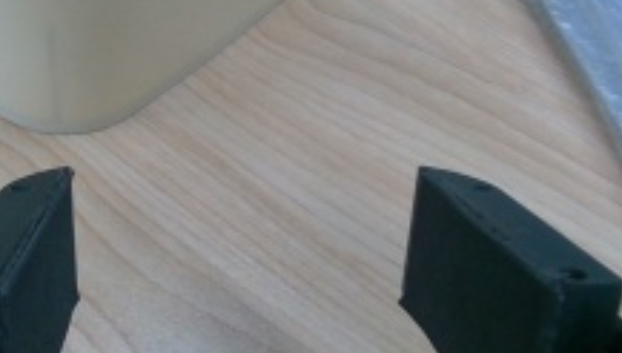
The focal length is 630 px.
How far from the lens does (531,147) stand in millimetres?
194

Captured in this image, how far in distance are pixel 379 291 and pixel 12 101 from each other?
0.321 feet

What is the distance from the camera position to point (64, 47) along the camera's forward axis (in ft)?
0.41

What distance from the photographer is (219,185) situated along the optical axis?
6.07 inches

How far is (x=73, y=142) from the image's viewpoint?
5.87 inches

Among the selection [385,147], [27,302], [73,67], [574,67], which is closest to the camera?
[27,302]

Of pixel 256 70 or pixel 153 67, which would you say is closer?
pixel 153 67

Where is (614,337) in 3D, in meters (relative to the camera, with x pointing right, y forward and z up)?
(0.033, 0.076, -0.018)

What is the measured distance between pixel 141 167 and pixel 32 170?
0.087 ft

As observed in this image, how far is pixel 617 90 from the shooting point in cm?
20.8

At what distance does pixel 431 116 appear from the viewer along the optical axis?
0.626 ft

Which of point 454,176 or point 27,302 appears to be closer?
point 27,302

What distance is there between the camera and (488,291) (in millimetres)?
86

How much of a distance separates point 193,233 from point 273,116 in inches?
1.80

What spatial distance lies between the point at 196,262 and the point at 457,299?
66 millimetres

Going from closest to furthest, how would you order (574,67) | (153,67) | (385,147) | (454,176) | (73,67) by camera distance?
(454,176) → (73,67) → (153,67) → (385,147) → (574,67)

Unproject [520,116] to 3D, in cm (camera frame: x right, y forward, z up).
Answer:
(6.1, 20.2, 1.8)

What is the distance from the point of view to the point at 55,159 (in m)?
0.14

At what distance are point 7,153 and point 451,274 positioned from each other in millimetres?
106

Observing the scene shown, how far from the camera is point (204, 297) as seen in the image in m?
0.14

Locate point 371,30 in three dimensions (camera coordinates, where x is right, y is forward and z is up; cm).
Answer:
(1.8, 20.8, 4.7)

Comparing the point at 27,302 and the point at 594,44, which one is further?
the point at 594,44

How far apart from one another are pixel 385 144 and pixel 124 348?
9.2 cm
